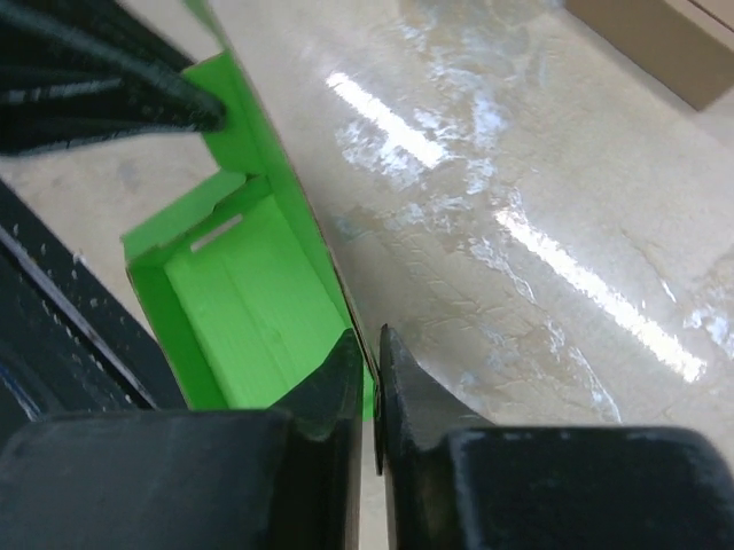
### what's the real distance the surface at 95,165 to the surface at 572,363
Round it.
About 0.33 m

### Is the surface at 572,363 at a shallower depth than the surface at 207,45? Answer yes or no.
Yes

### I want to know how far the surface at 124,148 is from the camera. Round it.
About 0.31 m

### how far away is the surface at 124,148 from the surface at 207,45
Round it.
About 0.09 m

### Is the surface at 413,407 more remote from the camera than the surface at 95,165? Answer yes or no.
No

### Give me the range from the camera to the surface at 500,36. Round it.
About 0.25 m

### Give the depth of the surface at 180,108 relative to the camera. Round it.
About 0.16 m

